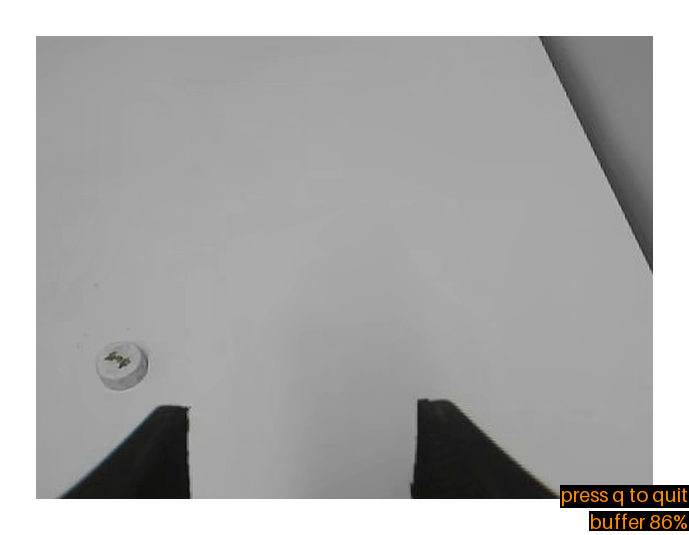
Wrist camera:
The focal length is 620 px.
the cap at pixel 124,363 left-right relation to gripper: Left
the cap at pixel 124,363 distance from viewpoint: 0.391 m
